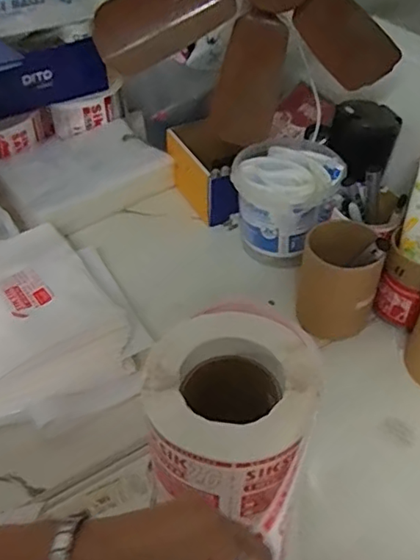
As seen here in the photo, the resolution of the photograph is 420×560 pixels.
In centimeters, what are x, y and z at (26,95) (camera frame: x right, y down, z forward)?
(-25.9, -26.1, 79.2)

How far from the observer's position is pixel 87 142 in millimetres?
830

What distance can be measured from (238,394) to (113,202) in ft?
1.36

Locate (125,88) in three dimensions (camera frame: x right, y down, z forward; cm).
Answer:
(-13.0, -29.6, 87.0)

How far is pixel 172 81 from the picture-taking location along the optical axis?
0.89 m

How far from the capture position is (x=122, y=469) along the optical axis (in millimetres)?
516

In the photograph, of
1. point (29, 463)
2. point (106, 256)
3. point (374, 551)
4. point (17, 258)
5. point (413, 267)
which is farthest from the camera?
point (106, 256)

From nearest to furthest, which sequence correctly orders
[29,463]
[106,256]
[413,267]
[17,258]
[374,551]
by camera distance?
[374,551]
[29,463]
[413,267]
[17,258]
[106,256]

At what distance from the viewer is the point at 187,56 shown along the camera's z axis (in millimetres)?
725

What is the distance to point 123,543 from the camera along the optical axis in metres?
0.28

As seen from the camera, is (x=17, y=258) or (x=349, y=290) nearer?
(x=349, y=290)

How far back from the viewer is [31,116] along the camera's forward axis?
0.81 m

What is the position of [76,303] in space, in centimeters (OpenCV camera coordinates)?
(-14.2, 2.6, 59.2)

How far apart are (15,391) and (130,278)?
0.22 m

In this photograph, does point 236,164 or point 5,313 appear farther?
point 236,164

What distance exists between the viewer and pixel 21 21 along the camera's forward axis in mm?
734

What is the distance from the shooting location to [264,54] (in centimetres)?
52.4

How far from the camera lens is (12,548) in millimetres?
299

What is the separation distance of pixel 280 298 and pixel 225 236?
12.8 cm

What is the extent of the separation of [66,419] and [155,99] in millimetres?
571

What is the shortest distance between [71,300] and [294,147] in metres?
0.35

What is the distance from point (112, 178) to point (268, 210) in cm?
24.8

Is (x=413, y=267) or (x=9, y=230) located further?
(x=9, y=230)
